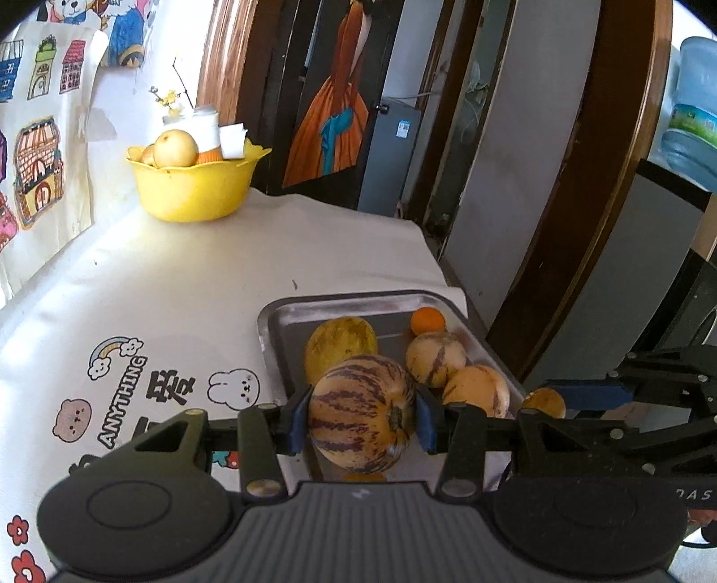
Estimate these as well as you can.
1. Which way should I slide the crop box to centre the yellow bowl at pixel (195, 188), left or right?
left
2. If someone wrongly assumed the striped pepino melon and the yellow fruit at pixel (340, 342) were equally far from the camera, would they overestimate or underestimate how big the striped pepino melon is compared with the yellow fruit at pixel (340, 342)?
overestimate
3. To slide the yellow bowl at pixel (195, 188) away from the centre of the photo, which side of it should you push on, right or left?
right
